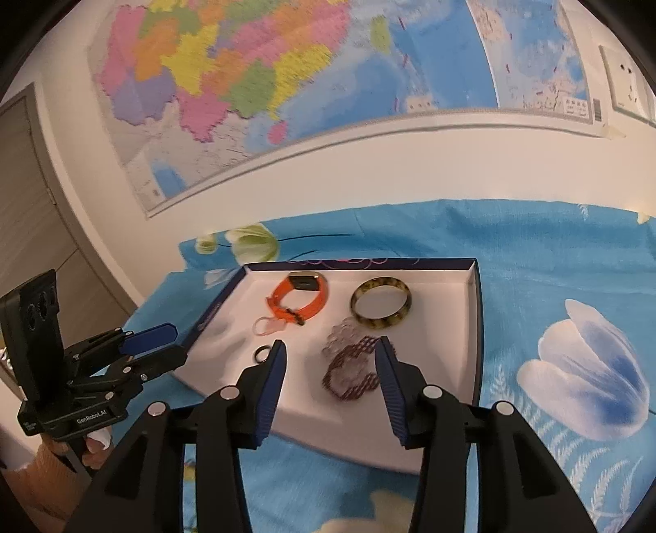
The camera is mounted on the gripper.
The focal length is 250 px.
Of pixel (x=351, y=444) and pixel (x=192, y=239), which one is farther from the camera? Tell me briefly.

pixel (x=192, y=239)

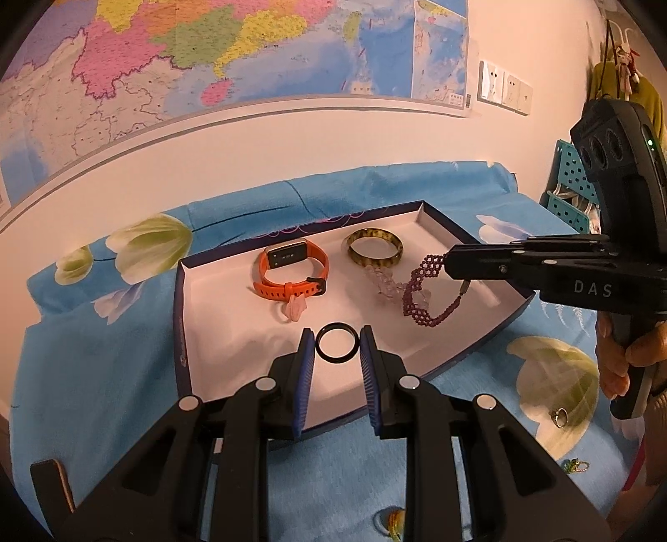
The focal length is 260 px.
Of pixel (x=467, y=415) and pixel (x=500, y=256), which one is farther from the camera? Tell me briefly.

pixel (x=500, y=256)

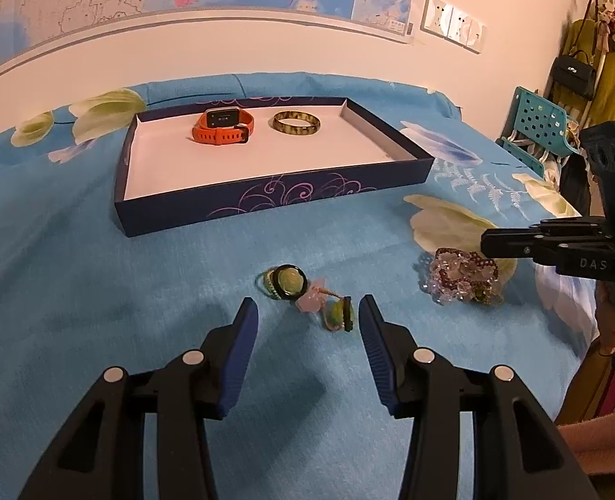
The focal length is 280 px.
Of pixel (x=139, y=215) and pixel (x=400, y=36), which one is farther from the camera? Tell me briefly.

pixel (x=400, y=36)

